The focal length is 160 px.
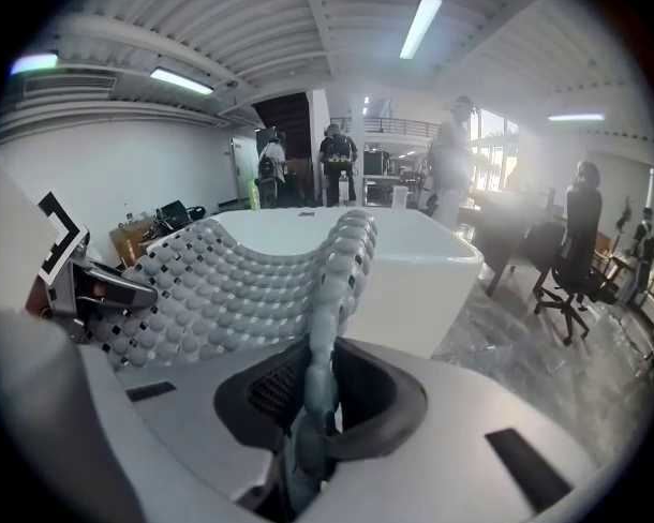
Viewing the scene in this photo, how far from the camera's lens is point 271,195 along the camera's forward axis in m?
2.45

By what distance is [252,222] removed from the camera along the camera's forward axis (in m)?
0.93

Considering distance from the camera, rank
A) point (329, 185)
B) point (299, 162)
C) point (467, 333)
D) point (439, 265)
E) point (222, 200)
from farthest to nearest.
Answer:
point (222, 200)
point (299, 162)
point (329, 185)
point (467, 333)
point (439, 265)

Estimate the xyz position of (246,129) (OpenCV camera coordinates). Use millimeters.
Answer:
(-2638, -4292, 4052)

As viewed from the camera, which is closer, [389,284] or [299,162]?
[389,284]

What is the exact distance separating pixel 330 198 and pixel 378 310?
7.800 ft

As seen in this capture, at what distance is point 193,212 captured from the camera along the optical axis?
1652mm

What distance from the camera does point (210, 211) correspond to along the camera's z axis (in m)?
3.46

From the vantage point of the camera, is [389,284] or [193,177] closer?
[389,284]

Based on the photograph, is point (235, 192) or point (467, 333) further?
point (235, 192)

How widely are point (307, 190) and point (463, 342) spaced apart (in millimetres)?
3443

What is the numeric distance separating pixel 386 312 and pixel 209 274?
1.508ft

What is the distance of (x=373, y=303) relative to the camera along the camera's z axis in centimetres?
45.6

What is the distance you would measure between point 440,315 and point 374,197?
3.32 meters

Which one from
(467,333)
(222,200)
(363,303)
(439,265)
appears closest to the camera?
(439,265)

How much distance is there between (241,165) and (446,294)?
19.044ft

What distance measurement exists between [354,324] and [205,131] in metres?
5.06

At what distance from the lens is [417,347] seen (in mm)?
531

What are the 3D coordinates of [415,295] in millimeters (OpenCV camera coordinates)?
(249, 96, 418)

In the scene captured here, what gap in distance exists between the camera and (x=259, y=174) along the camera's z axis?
232.5cm

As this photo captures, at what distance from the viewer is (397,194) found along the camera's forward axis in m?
0.90

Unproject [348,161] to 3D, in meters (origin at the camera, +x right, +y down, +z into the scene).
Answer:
(0.317, -1.457, 2.115)

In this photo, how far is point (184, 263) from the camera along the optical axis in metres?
0.22
